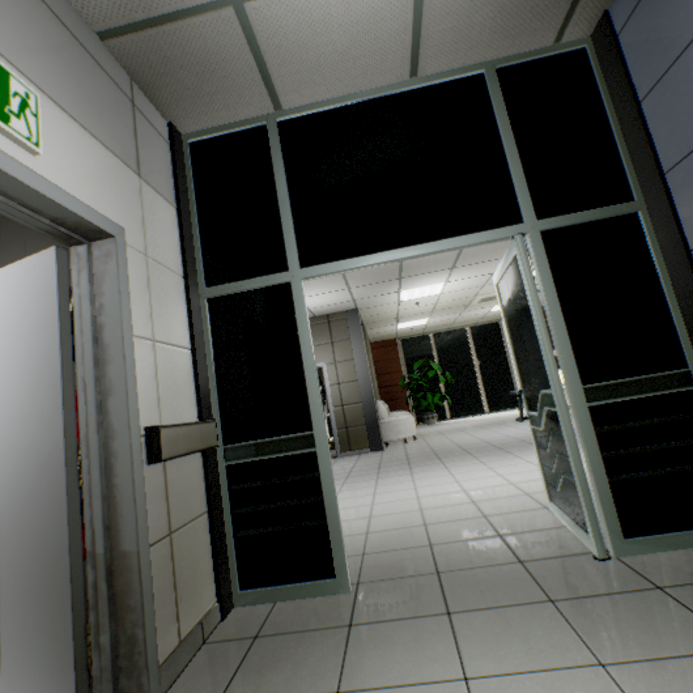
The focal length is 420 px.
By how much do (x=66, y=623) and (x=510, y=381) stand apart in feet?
50.6

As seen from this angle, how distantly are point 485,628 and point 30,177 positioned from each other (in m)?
2.70

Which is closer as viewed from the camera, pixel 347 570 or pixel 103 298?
pixel 103 298

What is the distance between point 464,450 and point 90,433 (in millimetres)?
6525

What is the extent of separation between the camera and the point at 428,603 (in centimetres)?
229

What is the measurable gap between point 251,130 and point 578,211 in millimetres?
2377

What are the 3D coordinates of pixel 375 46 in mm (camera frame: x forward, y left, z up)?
(2601, -189, 1932)

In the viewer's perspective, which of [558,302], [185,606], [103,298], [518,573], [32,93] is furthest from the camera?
[558,302]

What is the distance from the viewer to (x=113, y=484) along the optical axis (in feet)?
6.22

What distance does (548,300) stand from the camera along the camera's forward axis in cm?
266

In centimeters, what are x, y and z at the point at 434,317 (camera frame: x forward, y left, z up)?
(1286, -271, 94)

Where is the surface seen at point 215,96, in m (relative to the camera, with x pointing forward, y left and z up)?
(2.77, 0.90, 1.72)

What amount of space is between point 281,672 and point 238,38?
10.8 ft

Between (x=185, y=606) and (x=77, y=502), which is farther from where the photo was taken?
(x=185, y=606)

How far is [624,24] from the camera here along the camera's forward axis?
8.27 ft

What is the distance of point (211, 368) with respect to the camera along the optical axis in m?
2.84

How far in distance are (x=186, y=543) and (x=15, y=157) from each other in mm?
1960

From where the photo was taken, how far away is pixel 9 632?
191 cm

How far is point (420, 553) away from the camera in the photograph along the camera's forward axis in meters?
3.01

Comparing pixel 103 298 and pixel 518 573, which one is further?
pixel 518 573

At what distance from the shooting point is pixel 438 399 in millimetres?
15631

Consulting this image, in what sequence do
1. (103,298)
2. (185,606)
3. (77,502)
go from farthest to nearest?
(185,606)
(103,298)
(77,502)

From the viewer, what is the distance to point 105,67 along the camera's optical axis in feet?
7.36
